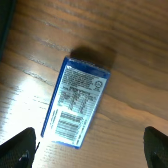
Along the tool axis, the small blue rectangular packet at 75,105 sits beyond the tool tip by 3.5 centimetres.
